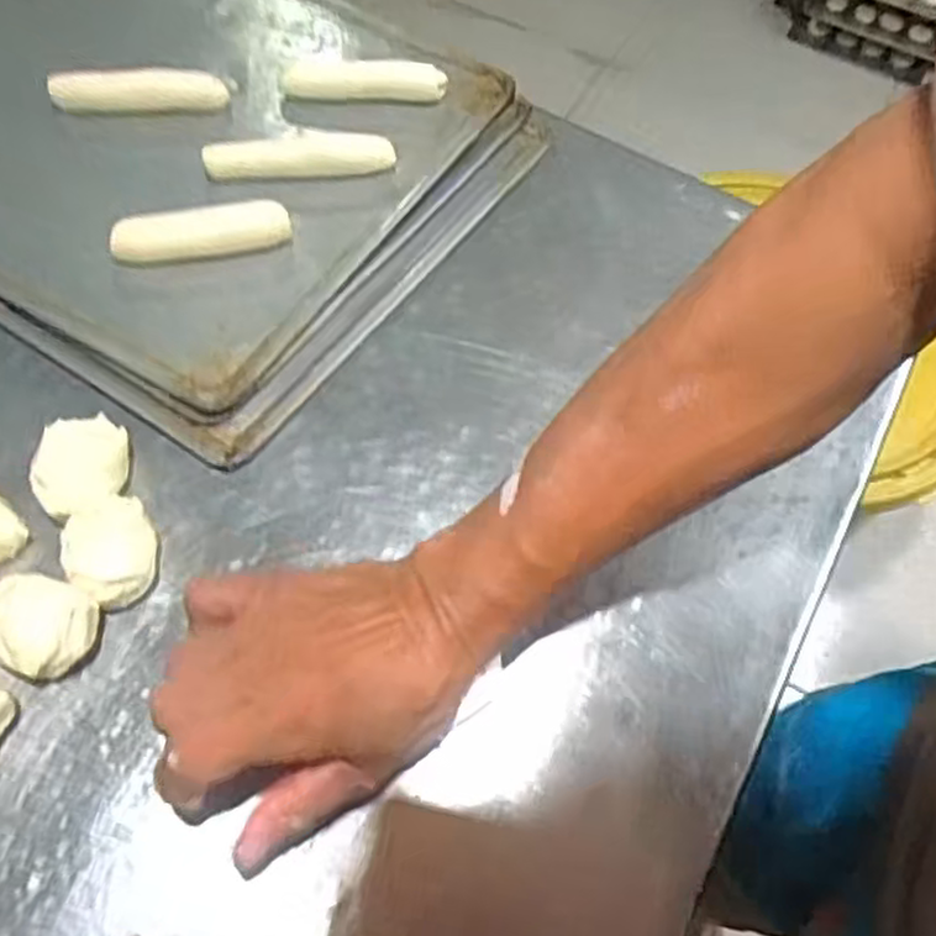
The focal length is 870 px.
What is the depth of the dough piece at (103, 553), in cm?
41.0
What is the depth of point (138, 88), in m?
0.55
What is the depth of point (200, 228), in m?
0.49
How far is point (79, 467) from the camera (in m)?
0.41
